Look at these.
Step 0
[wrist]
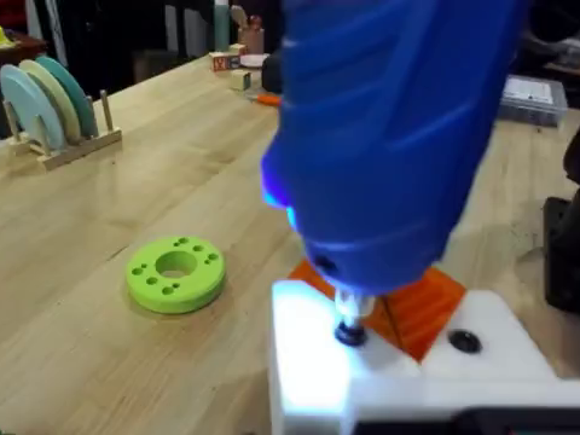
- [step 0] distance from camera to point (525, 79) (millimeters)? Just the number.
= 888
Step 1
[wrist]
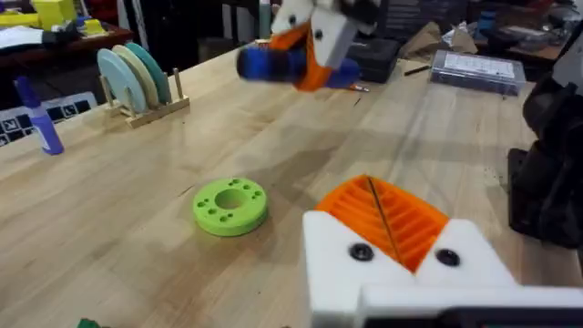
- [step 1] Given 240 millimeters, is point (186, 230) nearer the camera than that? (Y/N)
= N
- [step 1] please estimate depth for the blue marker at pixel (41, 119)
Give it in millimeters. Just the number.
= 474
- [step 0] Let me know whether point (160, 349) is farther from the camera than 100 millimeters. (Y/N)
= Y
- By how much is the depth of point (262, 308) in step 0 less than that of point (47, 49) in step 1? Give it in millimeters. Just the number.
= 853
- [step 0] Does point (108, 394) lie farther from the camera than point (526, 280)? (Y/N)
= N
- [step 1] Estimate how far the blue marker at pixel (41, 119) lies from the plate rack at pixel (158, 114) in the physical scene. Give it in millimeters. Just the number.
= 176
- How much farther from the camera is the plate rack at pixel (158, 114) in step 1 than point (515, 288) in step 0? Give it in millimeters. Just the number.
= 167
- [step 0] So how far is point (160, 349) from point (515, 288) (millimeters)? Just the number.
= 330
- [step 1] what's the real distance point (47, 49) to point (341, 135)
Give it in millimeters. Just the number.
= 1250
